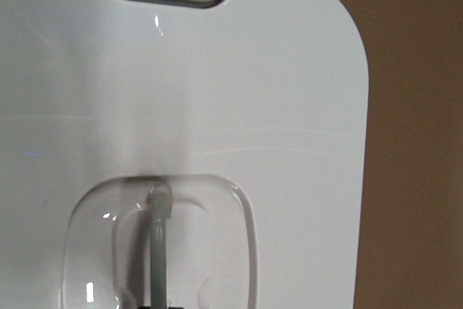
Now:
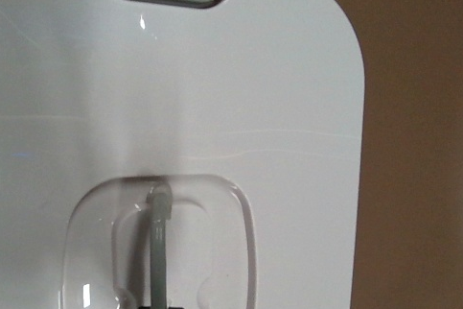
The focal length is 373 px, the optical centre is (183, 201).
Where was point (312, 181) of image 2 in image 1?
[311, 185]
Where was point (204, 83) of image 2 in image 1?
[202, 85]
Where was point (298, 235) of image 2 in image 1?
[296, 239]
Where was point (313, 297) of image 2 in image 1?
[312, 301]
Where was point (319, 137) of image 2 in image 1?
[318, 141]
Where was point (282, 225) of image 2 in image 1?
[280, 228]
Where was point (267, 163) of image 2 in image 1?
[265, 166]
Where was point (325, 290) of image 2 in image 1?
[323, 295]
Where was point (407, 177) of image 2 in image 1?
[408, 182]
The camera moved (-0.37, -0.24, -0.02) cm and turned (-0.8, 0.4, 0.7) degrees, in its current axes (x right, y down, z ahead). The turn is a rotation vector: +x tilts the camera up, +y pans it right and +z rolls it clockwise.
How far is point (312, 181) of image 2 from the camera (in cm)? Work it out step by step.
Match in image 1: (311, 185)
Lens distortion: small
Corrected for the turn = (311, 185) rotated by (0.8, -0.4, -0.7) degrees = (308, 178)
Disparity in x = 308 − 312 = -4 px, too small to triangulate
Depth ≈ 28.6 cm
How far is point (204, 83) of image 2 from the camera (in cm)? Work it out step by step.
Match in image 1: (202, 85)
Lens distortion: small
Corrected for the turn = (202, 85) rotated by (0.8, -0.4, -0.7) degrees = (198, 79)
Disparity in x = 198 − 204 = -6 px, too small to triangulate
Depth ≈ 22.2 cm
